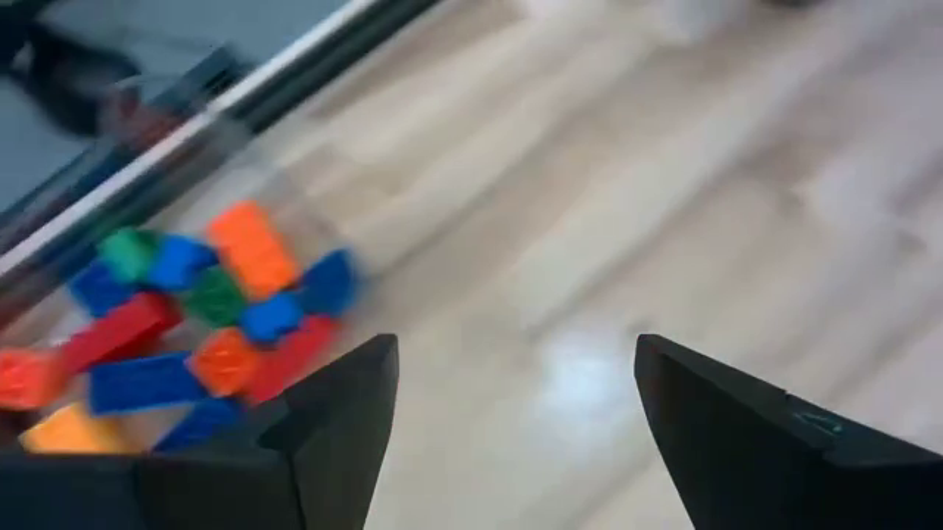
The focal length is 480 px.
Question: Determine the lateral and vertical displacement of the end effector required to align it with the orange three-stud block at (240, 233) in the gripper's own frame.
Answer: The in-plane displacement from the gripper axis to the orange three-stud block at (240, 233) amounts to 16.5 centimetres to the left and 2.9 centimetres down.

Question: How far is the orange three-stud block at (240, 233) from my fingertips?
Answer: Close to 26.4 centimetres.

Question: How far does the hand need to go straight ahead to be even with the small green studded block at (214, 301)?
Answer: The small green studded block at (214, 301) is 18.1 centimetres ahead.

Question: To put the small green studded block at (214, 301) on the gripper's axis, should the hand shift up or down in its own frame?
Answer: To aim directly at the small green studded block at (214, 301), the end effector must shift, in its own frame, down.

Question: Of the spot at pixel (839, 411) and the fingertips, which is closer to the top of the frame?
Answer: The fingertips are closer to the top edge than the spot at pixel (839, 411).

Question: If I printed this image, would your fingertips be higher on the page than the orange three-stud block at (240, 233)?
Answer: No.

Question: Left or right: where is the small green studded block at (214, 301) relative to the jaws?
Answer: It's left for the small green studded block at (214, 301).

